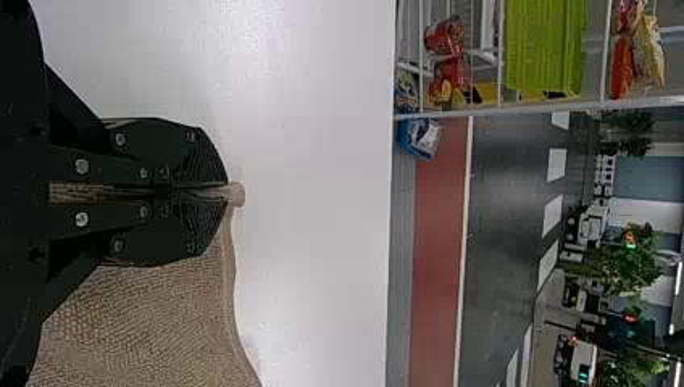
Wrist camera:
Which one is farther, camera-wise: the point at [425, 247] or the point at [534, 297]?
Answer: the point at [534, 297]
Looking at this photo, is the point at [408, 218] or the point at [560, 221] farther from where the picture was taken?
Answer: the point at [560, 221]
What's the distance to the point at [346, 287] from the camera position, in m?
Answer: 0.32 metres
